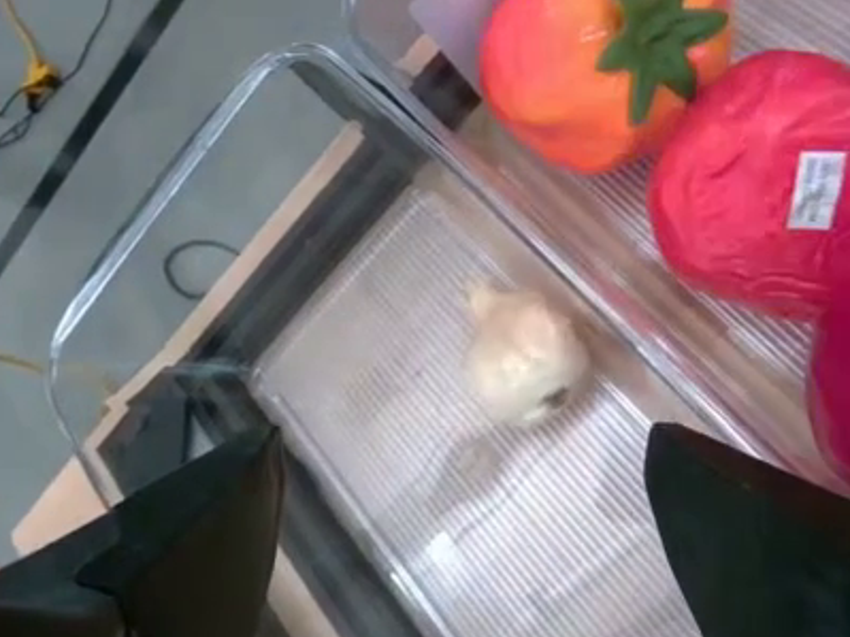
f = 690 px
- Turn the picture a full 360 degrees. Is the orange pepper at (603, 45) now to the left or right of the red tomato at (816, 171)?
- left
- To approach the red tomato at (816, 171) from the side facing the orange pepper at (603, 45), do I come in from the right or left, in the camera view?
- left
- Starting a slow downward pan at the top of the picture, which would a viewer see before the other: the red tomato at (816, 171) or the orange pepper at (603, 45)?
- the orange pepper
